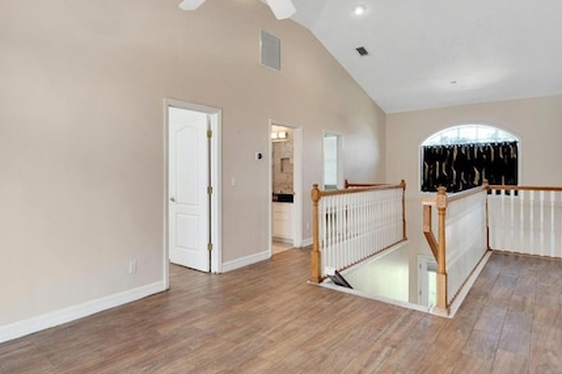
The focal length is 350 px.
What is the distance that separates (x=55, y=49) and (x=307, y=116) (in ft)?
13.2

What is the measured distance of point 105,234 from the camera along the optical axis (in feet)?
10.1

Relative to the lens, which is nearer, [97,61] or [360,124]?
[97,61]

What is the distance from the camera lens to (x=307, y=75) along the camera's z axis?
19.4ft

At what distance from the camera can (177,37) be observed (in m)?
3.65

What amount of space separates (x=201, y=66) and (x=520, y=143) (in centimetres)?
692

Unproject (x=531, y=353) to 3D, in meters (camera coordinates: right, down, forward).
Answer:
(1.70, 1.15, 2.75)

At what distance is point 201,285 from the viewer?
388cm

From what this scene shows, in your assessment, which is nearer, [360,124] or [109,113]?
[109,113]

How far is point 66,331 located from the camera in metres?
2.67

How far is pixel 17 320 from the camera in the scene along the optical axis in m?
2.53

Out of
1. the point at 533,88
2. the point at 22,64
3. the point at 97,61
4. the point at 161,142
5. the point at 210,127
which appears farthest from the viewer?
the point at 533,88

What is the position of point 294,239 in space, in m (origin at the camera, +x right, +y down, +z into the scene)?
(0.17, 0.86, 5.96)

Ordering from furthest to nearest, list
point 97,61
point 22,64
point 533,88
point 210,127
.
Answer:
point 533,88 > point 210,127 > point 97,61 > point 22,64

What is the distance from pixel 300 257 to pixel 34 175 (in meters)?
3.64

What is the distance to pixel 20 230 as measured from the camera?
251cm

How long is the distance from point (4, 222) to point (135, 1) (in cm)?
234

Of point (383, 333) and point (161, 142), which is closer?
point (383, 333)

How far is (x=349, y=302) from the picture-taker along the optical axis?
3.52m

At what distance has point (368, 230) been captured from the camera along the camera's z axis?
502 centimetres

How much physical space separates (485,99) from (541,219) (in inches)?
132

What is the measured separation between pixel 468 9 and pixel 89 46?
4.96 meters

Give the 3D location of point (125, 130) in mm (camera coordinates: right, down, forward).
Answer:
(-1521, -546, 3200)
